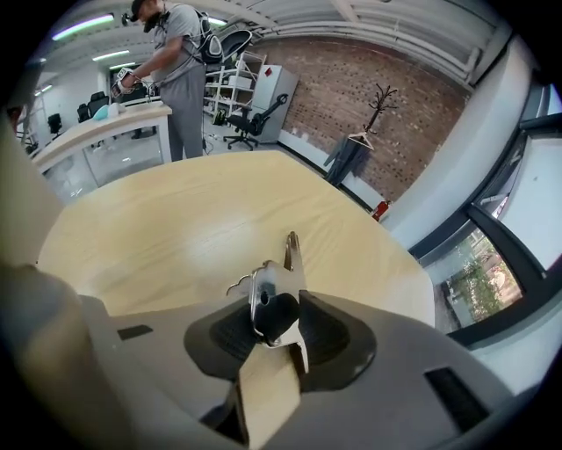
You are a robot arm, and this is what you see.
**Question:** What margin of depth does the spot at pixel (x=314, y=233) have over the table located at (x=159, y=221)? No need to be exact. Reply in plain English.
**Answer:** Close to 7 centimetres.

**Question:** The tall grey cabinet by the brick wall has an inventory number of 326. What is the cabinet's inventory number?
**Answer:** 326

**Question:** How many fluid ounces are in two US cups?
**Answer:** 16 fluid ounces

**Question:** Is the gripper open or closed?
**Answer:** The gripper is closed around a metal tool.

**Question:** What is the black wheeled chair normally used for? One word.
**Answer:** Sitting

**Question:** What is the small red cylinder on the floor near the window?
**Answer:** A fire extinguisher

